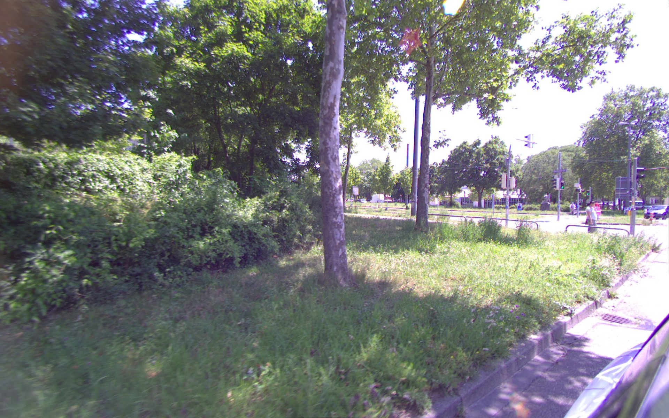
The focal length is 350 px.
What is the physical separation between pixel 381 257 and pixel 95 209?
5586 mm

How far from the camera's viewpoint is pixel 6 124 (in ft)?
12.3

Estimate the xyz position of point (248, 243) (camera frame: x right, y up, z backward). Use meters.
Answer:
(-1.61, -0.73, -6.84)

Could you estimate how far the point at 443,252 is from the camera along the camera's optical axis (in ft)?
26.9

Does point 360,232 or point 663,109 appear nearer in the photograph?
point 360,232

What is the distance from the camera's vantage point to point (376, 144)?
1247 inches

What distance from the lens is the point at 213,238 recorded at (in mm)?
6037

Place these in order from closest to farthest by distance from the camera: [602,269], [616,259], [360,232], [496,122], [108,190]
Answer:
[602,269] < [616,259] < [108,190] < [360,232] < [496,122]

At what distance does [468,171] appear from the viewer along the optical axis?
57.9m

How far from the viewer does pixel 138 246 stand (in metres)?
4.75

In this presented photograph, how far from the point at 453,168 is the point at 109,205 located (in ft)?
199

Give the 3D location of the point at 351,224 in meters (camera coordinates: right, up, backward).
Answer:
(0.90, -0.78, -14.67)

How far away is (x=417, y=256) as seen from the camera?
26.1 feet

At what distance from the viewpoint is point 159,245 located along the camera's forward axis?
17.0 feet

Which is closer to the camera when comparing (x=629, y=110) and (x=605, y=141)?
(x=629, y=110)

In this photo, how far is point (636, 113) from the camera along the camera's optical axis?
48.8 m

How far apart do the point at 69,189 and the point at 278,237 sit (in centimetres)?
426

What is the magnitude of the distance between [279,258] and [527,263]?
4939 millimetres

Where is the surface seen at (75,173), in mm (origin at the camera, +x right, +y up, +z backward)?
(-6007, 701, -8160)

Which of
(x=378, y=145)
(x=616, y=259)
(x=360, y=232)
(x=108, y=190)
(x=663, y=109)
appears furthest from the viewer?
(x=663, y=109)

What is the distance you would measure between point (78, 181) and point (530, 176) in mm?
87452

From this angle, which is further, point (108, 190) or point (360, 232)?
point (360, 232)

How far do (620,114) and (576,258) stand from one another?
58.7 m
